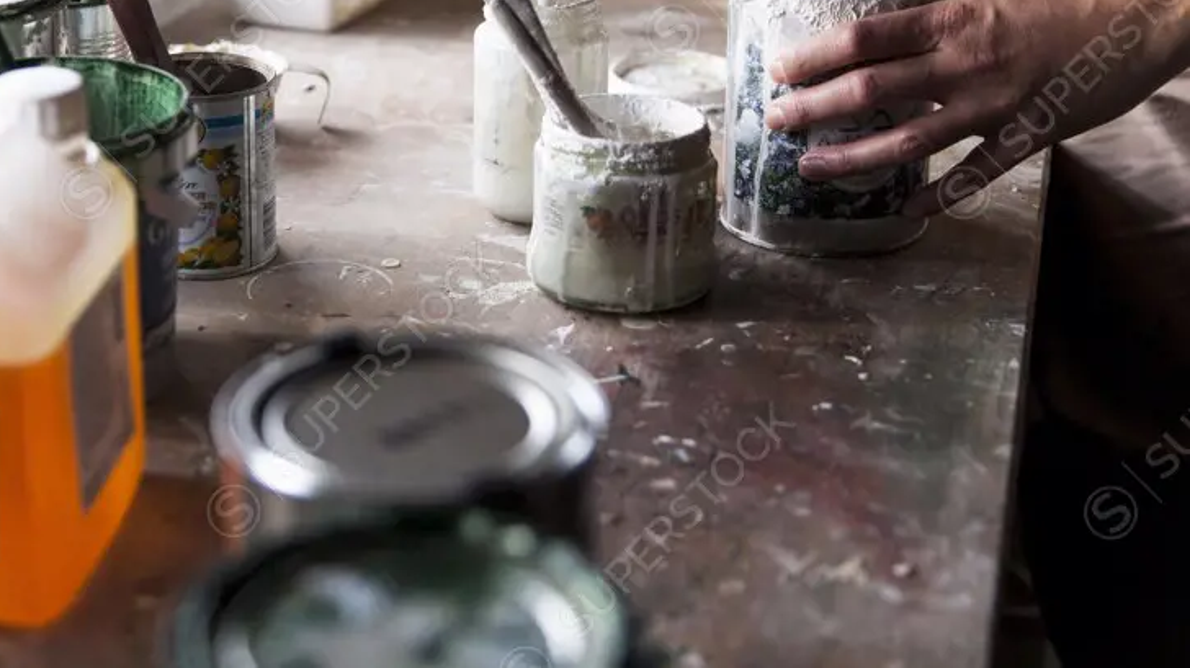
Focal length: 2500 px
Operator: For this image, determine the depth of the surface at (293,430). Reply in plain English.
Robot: 850 millimetres, roughly.
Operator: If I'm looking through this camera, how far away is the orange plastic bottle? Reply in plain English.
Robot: That's 793 millimetres.
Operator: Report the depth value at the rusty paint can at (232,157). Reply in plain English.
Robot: It's 1021 millimetres away.
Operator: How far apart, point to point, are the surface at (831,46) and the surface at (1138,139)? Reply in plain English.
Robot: About 293 millimetres.
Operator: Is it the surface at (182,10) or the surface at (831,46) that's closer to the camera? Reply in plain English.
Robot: The surface at (831,46) sits closer.
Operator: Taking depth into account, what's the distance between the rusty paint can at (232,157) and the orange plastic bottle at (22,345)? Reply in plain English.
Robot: It comes to 241 millimetres.
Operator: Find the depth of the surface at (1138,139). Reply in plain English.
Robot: About 1228 millimetres.
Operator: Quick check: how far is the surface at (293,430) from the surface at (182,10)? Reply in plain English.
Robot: Roughly 591 millimetres in a straight line.
